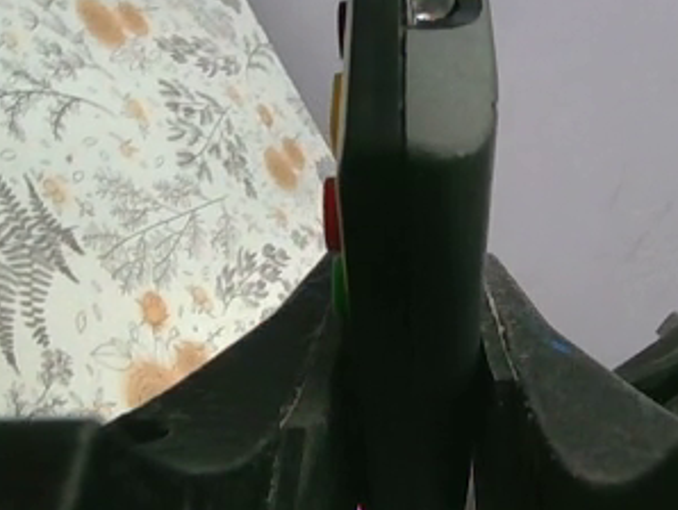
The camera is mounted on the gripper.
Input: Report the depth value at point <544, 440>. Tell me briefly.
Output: It's 7.1 centimeters away.
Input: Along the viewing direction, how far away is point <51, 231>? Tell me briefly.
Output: Its depth is about 45.7 centimeters.
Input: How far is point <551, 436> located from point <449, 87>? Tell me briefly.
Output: approx 3.0 centimeters
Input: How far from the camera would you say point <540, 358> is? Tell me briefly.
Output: The camera is 9.5 centimeters from point <540, 358>.
